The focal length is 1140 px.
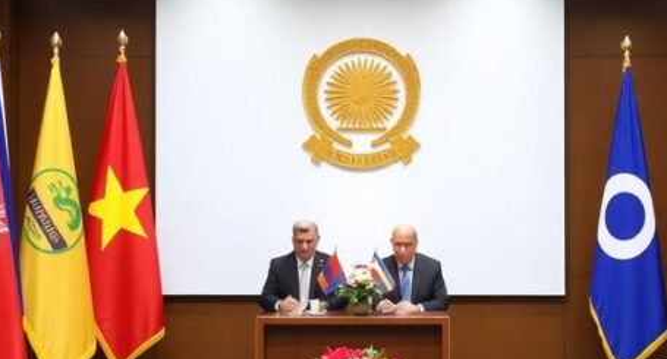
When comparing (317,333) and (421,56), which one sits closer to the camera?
(317,333)

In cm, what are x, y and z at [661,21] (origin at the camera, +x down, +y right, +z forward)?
(-120, 248, 857)

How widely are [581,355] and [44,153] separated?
13.6 ft

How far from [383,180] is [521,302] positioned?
1.37 metres

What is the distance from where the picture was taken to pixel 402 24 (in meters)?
8.48

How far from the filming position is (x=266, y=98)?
8.46 m

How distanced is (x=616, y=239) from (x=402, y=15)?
7.52 feet

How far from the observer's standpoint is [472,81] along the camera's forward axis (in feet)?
27.7

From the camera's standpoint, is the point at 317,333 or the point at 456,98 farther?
the point at 456,98

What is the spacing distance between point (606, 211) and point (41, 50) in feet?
14.2

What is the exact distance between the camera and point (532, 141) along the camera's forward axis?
8.39 metres

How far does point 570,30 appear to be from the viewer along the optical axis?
28.1 feet

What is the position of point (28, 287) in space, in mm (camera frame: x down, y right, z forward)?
(679, -1905, 7147)

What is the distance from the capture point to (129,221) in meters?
7.68

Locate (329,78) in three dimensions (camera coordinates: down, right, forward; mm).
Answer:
(-748, -32, 8449)

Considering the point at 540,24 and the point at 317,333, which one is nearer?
the point at 317,333

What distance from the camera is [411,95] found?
841 centimetres

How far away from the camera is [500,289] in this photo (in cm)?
837

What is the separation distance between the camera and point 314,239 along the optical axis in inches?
285

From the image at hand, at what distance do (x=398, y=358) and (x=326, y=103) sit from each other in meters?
2.71

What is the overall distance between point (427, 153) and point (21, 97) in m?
3.07
